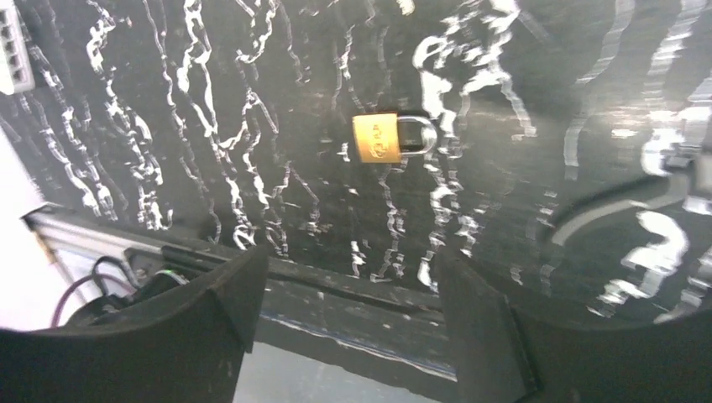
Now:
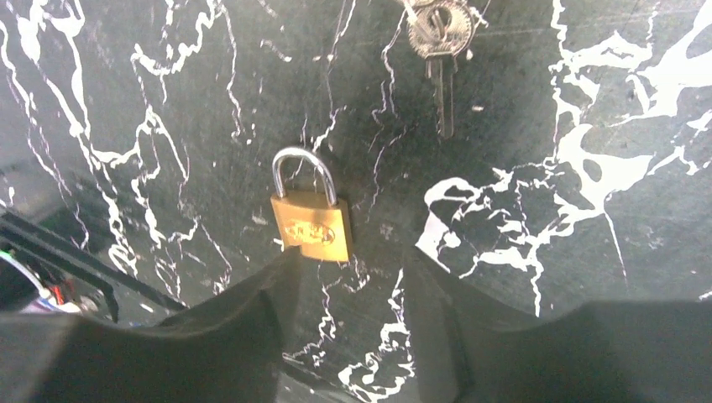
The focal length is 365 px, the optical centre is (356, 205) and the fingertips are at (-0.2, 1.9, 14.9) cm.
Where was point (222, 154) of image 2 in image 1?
[294, 99]
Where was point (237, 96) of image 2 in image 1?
[295, 52]
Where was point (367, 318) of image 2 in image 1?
[419, 194]
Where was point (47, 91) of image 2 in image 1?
[192, 111]
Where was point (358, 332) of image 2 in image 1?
[418, 215]
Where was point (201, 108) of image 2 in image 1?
[277, 72]
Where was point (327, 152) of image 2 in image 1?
[352, 62]
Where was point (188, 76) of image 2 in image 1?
[267, 54]
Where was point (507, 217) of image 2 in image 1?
[469, 48]
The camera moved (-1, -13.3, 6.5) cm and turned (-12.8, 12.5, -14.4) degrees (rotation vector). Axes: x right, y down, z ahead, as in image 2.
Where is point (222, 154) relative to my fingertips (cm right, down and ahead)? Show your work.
Same point in image 1: (294, 99)
Lens distortion: small
With the camera's turn undone = (294, 99) rotated by (12.8, -12.5, 14.4) degrees = (242, -32)
Shift in y = -32 - 154 = -186 px
Pixels from centre = -32 - 205 = -237 px
Depth = (focal length * move down - pixels from centre * move ahead) / shift = (365 * (-13.3) - (-237) * 6.5) / (-186) = (-4854.5 - (-1540.5)) / (-186) = -3314 / (-186) = 17.8 cm
Right of the camera = (x - centre x) * depth / focal length = (222 - 356) * 17.8 / 365 = -6.5 cm
Down from the camera = (y - centre y) * depth / focal length = (154 - 205) * 17.8 / 365 = -2.5 cm
Offset = (right, down, depth) - fingertips = (-6.5, -2.5, 17.8) - (-0.2, 1.9, 14.9) = (-6.3, -4.4, 2.9) cm
Is that point where the fingertips would close? no
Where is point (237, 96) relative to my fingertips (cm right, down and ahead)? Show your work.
Same point in image 1: (295, 52)
Lens distortion: small
With the camera's turn undone = (295, 52) rotated by (12.8, -12.5, 14.4) degrees = (255, -92)
Shift in y = -92 - 96 = -188 px
Pixels from centre = -92 - 205 = -297 px
Depth = (focal length * move down - pixels from centre * move ahead) / shift = (365 * (-13.3) - (-297) * 6.5) / (-188) = (-4854.5 - (-1930.5)) / (-188) = -2924 / (-188) = 15.6 cm
Right of the camera = (x - centre x) * depth / focal length = (237 - 356) * 15.6 / 365 = -5.1 cm
Down from the camera = (y - centre y) * depth / focal length = (96 - 205) * 15.6 / 365 = -4.7 cm
Offset = (right, down, depth) - fingertips = (-5.1, -4.7, 15.6) - (-0.2, 1.9, 14.9) = (-4.9, -6.6, 0.7) cm
Is that point where the fingertips would close? no
